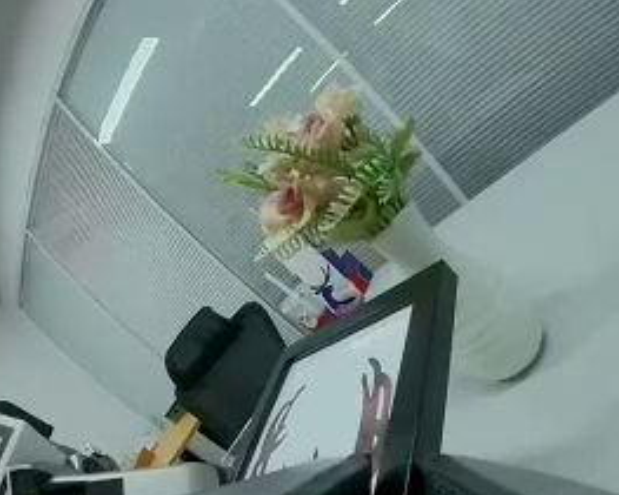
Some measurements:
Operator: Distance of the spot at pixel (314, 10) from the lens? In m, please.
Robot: about 1.19 metres
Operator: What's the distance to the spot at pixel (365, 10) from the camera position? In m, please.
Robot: about 1.13 metres
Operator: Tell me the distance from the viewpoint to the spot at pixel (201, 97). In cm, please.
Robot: about 149 centimetres
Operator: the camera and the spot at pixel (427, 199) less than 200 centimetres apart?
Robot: yes
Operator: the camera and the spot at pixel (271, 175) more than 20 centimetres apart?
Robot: yes
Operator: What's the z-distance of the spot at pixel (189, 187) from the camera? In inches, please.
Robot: about 68 inches
